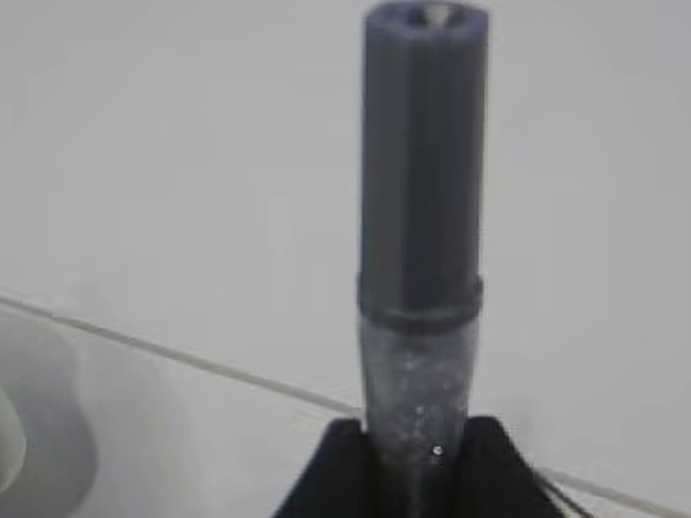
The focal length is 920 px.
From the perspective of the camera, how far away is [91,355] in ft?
1.343

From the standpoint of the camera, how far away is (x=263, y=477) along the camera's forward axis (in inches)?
13.75

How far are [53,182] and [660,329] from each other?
0.327 meters

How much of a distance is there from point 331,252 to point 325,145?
0.308 feet

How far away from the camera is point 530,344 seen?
1.267ft

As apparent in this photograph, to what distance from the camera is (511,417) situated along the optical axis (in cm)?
35.8

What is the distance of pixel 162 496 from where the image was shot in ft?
1.144

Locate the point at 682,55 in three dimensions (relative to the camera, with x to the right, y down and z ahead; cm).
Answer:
(20.9, -12.7, 55.9)

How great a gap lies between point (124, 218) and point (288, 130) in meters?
0.108

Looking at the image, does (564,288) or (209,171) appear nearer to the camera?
(564,288)

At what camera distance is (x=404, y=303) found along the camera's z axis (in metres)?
0.093

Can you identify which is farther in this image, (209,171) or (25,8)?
(25,8)

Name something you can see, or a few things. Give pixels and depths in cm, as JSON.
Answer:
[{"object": "silver glitter glue pen", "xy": [423, 213], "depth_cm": 8.8}]

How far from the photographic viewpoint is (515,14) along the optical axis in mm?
622

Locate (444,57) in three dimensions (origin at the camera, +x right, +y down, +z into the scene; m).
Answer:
(0.009, -0.018, 0.081)

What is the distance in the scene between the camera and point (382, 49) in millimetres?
82

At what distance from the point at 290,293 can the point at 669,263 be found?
0.176 meters

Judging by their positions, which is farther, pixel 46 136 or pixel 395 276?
pixel 46 136
